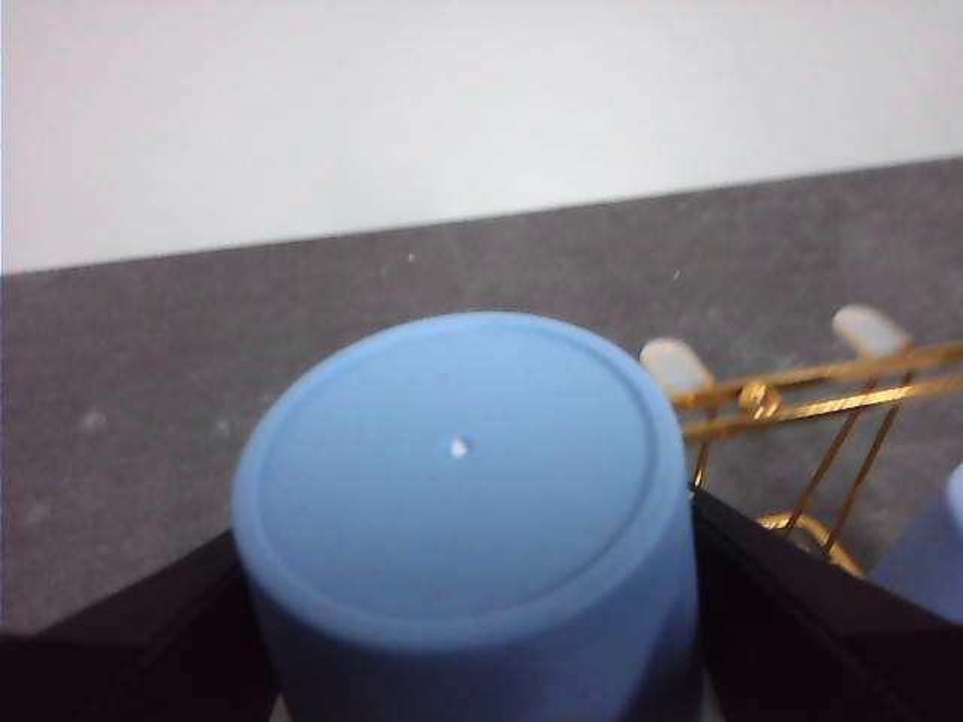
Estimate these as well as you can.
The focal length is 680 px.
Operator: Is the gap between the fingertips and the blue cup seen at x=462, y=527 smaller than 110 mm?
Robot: yep
